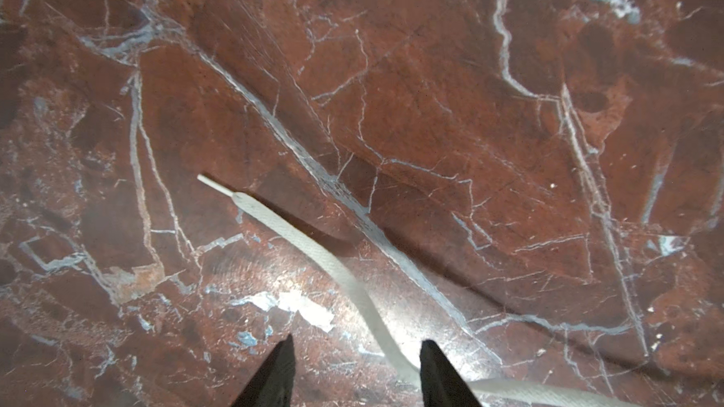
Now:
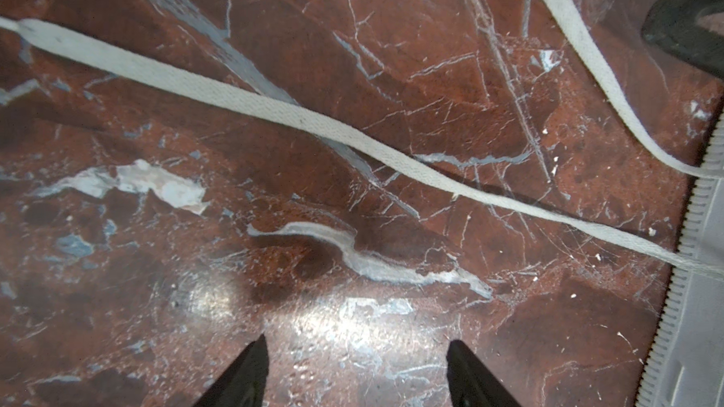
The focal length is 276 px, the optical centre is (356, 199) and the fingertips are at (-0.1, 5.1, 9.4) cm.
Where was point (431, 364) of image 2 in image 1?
out of view
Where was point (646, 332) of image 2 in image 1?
out of view
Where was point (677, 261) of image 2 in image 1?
out of view
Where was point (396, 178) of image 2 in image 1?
[486, 330]
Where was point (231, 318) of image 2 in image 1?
[336, 406]
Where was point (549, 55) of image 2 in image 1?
[670, 240]
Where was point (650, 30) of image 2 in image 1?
out of view
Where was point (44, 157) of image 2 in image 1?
[238, 281]
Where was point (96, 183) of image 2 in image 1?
[265, 301]
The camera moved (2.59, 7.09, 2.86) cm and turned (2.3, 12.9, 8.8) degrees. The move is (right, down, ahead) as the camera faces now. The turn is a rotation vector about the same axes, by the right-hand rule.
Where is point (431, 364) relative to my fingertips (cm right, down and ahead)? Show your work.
Same point in image 1: out of view, so can't triangulate
Estimated depth ≈ 14.4 cm
Right of the camera ≈ 3.9 cm
Down from the camera ≈ 8.0 cm
Offset = (right, down, depth) − fingertips = (3.9, 8.0, 14.4) − (-0.1, 5.1, 9.4) = (4.0, 2.9, 5.0) cm
Between the fingers? no
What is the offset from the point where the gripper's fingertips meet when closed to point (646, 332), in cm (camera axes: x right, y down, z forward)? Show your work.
Same point in image 1: out of view, so can't triangulate
Estimated depth ≈ 17.9 cm
Right of the camera ≈ 18.9 cm
Down from the camera ≈ 8.1 cm
Offset = (right, down, depth) − fingertips = (18.9, 8.1, 17.9) − (-0.1, 5.1, 9.4) = (19.0, 3.0, 8.5) cm
Between the fingers? no
